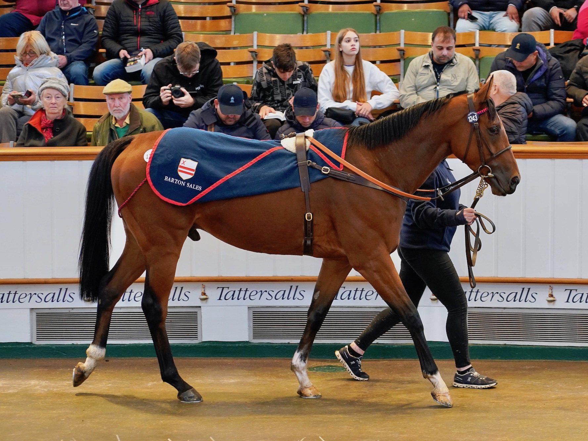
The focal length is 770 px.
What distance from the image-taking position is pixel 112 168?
5.23m

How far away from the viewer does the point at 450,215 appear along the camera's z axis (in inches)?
195

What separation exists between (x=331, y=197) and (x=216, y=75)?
10.4 ft

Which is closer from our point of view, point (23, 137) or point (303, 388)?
point (303, 388)

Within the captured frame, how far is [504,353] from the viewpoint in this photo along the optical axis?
20.2 ft

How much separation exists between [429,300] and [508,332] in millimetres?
679

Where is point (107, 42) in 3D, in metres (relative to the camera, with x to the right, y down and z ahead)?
(-2.19, -2.10, 9.05)

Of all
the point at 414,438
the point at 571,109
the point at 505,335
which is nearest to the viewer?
the point at 414,438

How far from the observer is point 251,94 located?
25.9 ft

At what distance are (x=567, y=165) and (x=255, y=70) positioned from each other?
463cm

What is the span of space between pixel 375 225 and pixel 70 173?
268cm

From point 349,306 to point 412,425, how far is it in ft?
6.38

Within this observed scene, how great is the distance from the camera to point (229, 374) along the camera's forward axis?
19.1 feet

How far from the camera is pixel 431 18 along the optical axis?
391 inches

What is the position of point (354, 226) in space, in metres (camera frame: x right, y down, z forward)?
(0.39, 0.04, 4.87)

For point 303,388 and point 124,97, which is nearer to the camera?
point 303,388

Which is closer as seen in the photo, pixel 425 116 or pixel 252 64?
pixel 425 116

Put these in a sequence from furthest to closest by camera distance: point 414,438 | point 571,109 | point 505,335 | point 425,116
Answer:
point 571,109, point 505,335, point 425,116, point 414,438

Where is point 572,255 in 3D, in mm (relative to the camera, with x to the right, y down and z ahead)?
(2168, 273, 5962)

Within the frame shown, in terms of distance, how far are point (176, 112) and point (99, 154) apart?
232 cm

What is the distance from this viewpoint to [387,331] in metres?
5.78

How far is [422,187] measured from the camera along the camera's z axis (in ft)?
17.9

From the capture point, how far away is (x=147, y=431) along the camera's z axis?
4339 mm
